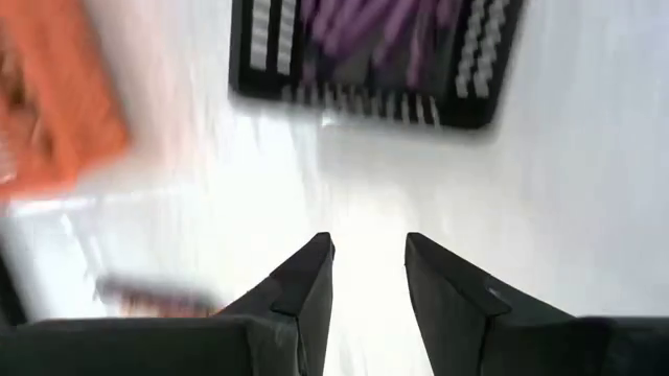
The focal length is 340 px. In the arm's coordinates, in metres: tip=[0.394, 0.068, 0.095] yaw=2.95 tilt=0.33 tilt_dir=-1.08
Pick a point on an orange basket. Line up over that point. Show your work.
Orange basket: at (64, 132)
Where the gripper would land: (388, 209)
Gap right in the image ≈ -0.161 m
Gap up in the image ≈ 0.043 m
Image right, in the arm's axes = (cos(yaw), sin(yaw)) = (cos(2.95), sin(2.95)) = (-0.982, 0.190)
Image up, in the arm's axes = (-sin(yaw), cos(yaw)) = (-0.190, -0.982)
Move = gap right · image right + gap up · image up = -0.161 · (-0.982, 0.190) + 0.043 · (-0.190, -0.982) = (0.150, -0.073) m
New position = tip + move = (0.394, 0.068) + (0.150, -0.073) = (0.544, -0.005) m
Distance to move = √(0.150² + (-0.073)²) = 0.167 m
Lined up to begin with (within 0.02 m)? 0.167 ≥ 0.02, so no
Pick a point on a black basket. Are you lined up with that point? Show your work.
Black basket: at (266, 77)
Where the gripper would land: (388, 209)
Gap right in the image ≈ -0.055 m
Gap up in the image ≈ 0.067 m
Image right, in the arm's axes = (cos(yaw), sin(yaw)) = (cos(2.95), sin(2.95)) = (-0.982, 0.190)
Image up, in the arm's axes = (-sin(yaw), cos(yaw)) = (-0.190, -0.982)
Move = gap right · image right + gap up · image up = -0.055 · (-0.982, 0.190) + 0.067 · (-0.190, -0.982) = (0.041, -0.076) m
New position = tip + move = (0.394, 0.068) + (0.041, -0.076) = (0.435, -0.008) m
Distance to move = √(0.041² + (-0.076)²) = 0.086 m
Lined up (within 0.02 m)? 0.086 ≥ 0.02, so no
